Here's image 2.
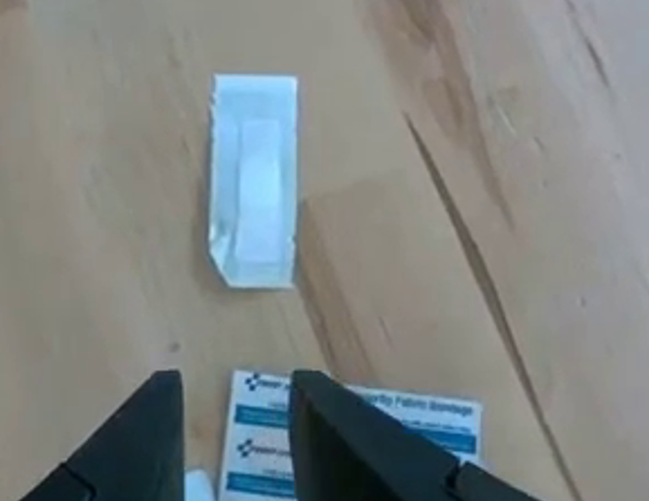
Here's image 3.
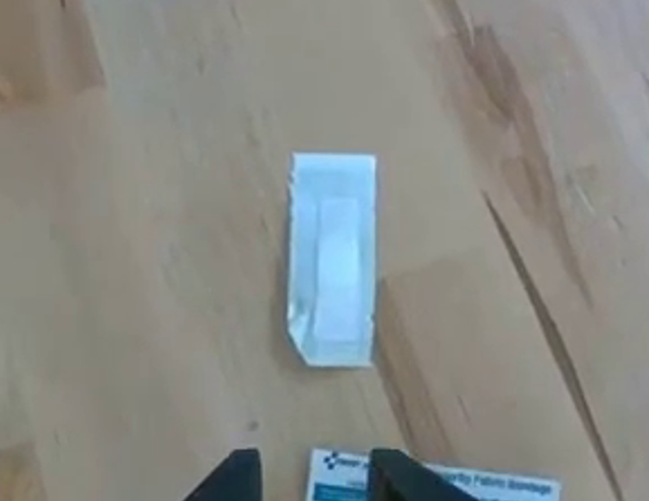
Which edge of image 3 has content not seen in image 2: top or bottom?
top

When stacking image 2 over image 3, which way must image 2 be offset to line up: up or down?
down

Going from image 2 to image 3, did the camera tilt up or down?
up

